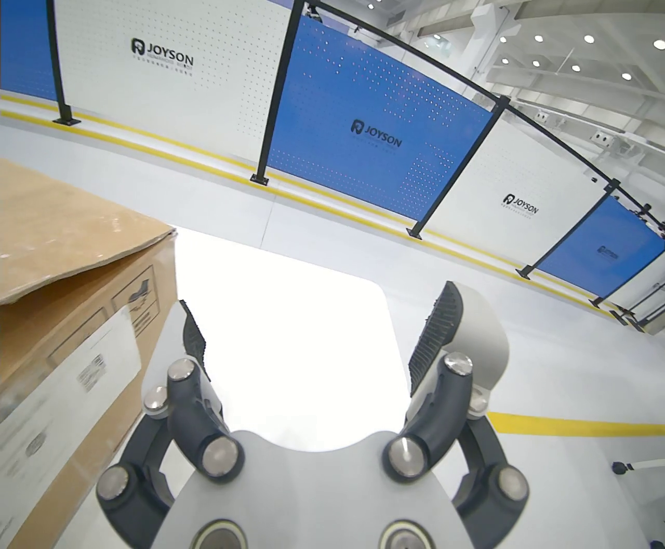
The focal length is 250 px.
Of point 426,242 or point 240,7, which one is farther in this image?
point 426,242

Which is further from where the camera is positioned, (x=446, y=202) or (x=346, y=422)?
(x=446, y=202)

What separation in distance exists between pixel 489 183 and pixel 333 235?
142.4 cm

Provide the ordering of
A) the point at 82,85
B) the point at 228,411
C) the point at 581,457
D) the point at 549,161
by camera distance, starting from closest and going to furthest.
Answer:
1. the point at 228,411
2. the point at 581,457
3. the point at 82,85
4. the point at 549,161

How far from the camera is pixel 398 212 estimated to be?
2.26 meters

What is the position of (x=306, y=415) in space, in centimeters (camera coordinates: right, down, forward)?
(-2.2, 15.1, 27.5)

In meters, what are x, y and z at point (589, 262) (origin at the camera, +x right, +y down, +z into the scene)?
(2.786, -0.159, 2.501)

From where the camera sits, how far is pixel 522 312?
203.8 centimetres

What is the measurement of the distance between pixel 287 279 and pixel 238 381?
176 millimetres

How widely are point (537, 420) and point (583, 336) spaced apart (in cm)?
153.8

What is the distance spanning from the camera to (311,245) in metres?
1.60

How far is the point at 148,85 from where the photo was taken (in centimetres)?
156.8

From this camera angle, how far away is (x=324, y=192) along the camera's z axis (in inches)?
84.58

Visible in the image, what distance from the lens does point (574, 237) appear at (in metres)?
2.32

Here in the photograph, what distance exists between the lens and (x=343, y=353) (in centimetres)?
34.7

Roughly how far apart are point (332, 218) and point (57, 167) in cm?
167.8

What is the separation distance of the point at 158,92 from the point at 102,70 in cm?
36.4

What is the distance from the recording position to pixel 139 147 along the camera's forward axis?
5.508ft

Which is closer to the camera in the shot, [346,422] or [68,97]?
[346,422]

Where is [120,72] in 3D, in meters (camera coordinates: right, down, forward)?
(-1.331, -1.336, 1.501)

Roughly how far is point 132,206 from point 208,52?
1083mm

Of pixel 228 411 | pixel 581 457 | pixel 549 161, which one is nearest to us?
pixel 228 411

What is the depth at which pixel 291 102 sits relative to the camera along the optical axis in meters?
1.68
